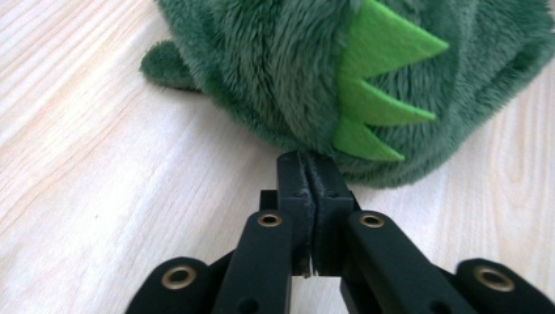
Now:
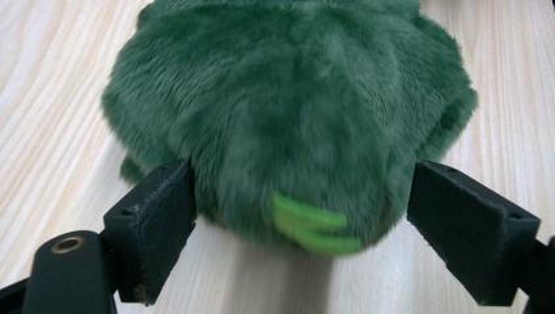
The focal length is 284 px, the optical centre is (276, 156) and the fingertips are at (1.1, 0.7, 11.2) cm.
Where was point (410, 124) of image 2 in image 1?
[475, 62]
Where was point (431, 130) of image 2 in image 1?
[499, 70]
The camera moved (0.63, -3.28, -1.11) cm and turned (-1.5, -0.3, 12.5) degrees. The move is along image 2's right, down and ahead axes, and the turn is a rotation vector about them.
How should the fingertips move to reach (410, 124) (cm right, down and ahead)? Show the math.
Same point in image 1: (475, 62)
Lens distortion: small
With the camera's turn undone = (475, 62) rotated by (1.5, 0.3, -12.5) degrees = (453, 12)
Parallax in y = 12 - 124 = -112 px
Pixels from centre = 12 - 156 = -144 px
Depth = (focal length * move down - pixels from centre * move ahead) / parallax = (284 * (-3.28) - (-144) * (-1.11)) / (-112) = (-931.52 - 159.84) / (-112) = -1091.36 / (-112) = 9.7 cm
Right of the camera = (x - centre x) * depth / focal length = (410 - 276) * 9.7 / 284 = 4.6 cm
Down from the camera = (y - centre y) * depth / focal length = (124 - 156) * 9.7 / 284 = -1.1 cm
Offset = (right, down, depth) - fingertips = (4.6, -1.1, 9.7) - (1.1, 0.7, 11.2) = (3.5, -1.8, -1.5) cm
Would the fingertips close on that exact spot? no
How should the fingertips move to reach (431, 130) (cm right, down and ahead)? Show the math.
Same point in image 1: (499, 70)
Lens distortion: small
With the camera's turn undone = (499, 70) rotated by (1.5, 0.3, -12.5) degrees = (479, 14)
Parallax in y = 14 - 130 = -116 px
Pixels from centre = 14 - 156 = -142 px
Depth = (focal length * move down - pixels from centre * move ahead) / parallax = (284 * (-3.28) - (-142) * (-1.11)) / (-116) = (-931.52 - 157.62) / (-116) = -1089.14 / (-116) = 9.4 cm
Right of the camera = (x - centre x) * depth / focal length = (431 - 276) * 9.4 / 284 = 5.1 cm
Down from the camera = (y - centre y) * depth / focal length = (130 - 156) * 9.4 / 284 = -0.9 cm
Offset = (right, down, depth) - fingertips = (5.1, -0.9, 9.4) - (1.1, 0.7, 11.2) = (4.0, -1.6, -1.8) cm
Would the fingertips close on that exact spot? no
